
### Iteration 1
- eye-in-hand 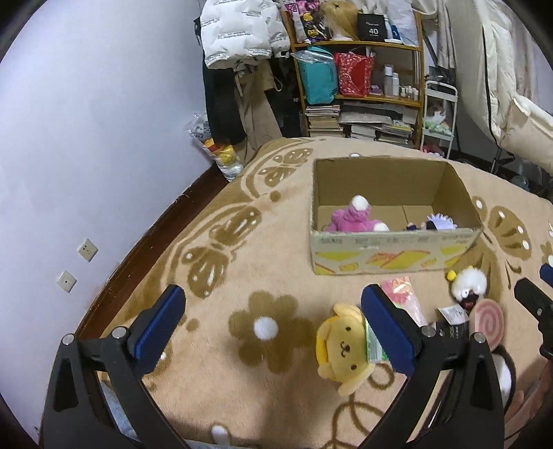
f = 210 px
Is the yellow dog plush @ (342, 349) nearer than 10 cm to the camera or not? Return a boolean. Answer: False
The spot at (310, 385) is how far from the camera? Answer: 20.2 cm.
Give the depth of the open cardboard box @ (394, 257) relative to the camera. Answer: 24.7 cm.
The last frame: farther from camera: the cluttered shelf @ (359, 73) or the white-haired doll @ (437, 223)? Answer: The cluttered shelf.
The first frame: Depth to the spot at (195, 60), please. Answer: 94.0 cm.

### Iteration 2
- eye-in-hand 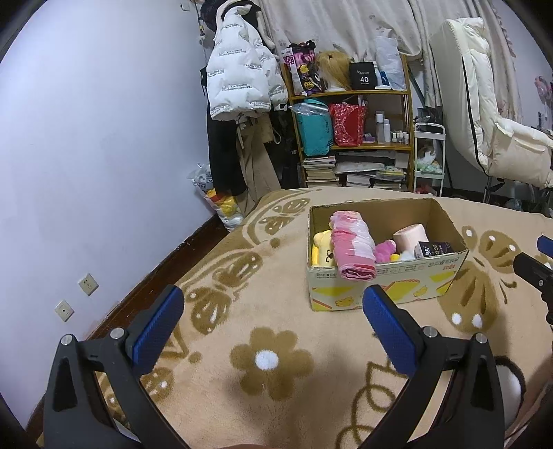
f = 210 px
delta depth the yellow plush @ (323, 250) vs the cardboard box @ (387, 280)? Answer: 4.6 cm.
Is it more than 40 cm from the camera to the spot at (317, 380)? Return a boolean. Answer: False
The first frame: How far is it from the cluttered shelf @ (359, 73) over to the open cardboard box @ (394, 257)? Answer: 103.8 cm.
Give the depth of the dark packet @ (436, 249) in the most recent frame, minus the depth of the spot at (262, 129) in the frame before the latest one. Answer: -89.6 cm.
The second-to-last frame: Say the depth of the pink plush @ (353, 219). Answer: 24.6 cm.
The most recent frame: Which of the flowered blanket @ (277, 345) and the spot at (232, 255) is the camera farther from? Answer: The spot at (232, 255).
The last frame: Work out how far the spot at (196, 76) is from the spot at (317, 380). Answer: 160.0 cm.
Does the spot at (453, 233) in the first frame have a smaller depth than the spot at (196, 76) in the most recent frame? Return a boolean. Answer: True
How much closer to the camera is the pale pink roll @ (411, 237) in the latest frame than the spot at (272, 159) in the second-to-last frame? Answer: 30.3 cm.
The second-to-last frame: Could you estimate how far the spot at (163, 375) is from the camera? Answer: 22.8 cm.
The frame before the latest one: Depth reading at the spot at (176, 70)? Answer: 88.0 cm.
